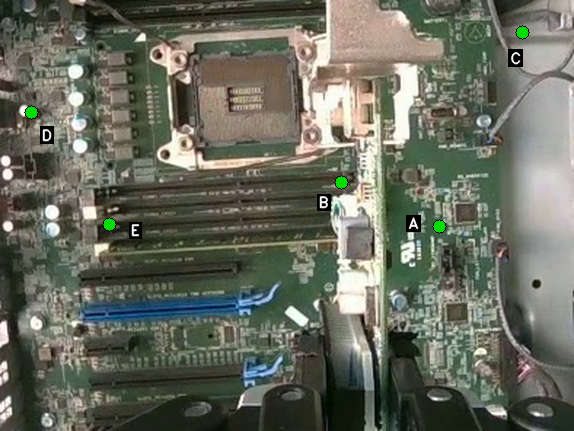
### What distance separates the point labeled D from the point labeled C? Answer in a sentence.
That's roughly 0.286m.

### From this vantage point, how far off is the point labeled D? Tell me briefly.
About 0.323m from the camera.

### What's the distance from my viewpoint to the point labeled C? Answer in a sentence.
I'd estimate 0.328m.

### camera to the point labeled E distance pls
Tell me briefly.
Looks like 0.323m.

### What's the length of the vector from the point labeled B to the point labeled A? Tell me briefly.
~0.062m

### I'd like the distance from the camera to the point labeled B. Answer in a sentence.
It's roughly 0.322m from the lens.

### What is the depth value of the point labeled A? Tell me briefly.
Roughly 0.327m.

